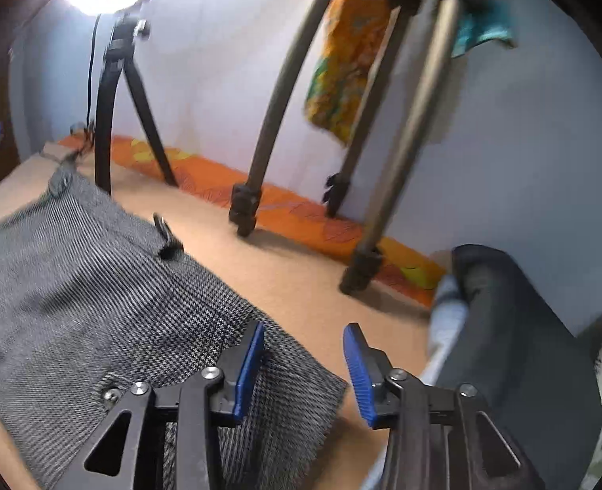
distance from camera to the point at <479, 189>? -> 189 mm.
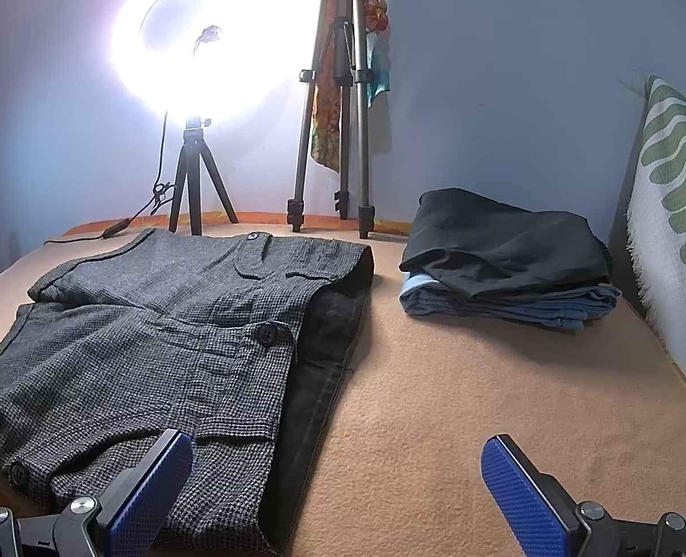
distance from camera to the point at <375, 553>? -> 142 mm.
